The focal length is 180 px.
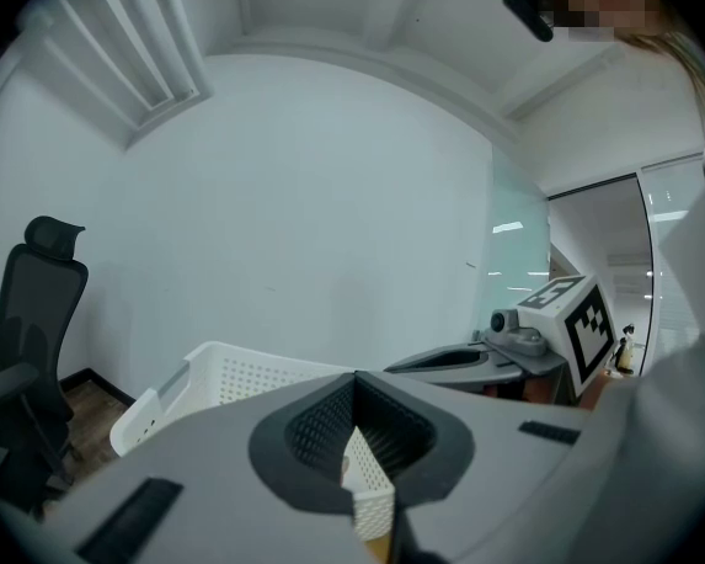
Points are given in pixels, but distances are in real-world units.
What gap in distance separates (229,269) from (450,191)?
4.226 feet

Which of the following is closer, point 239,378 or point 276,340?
point 239,378

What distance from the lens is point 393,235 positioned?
0.920 metres

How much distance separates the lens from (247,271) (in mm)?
775

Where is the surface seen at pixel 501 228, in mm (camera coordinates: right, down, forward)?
(1043, -375, 1069)

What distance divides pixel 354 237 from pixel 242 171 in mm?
642

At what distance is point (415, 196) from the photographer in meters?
0.943

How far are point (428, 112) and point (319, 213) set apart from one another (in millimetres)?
1102

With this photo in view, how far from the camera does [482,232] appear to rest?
1.062m

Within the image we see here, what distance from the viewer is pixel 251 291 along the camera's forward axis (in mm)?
780

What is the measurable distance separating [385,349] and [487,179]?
1379 mm

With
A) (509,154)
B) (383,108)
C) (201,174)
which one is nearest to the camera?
(201,174)

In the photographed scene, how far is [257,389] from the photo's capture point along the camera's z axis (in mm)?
310

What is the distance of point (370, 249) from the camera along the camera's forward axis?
89.6 cm

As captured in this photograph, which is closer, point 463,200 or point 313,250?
point 313,250

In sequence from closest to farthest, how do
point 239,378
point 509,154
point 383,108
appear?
1. point 239,378
2. point 383,108
3. point 509,154

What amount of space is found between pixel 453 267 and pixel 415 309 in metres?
0.350

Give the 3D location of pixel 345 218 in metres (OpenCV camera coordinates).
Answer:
(-0.036, -0.305, 0.864)

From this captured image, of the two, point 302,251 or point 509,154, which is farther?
point 509,154

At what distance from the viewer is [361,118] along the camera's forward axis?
34.01 inches

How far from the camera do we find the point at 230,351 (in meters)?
0.294

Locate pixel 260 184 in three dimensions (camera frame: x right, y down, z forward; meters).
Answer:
(-0.439, -0.464, 0.771)

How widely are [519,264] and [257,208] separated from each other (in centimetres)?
173.7
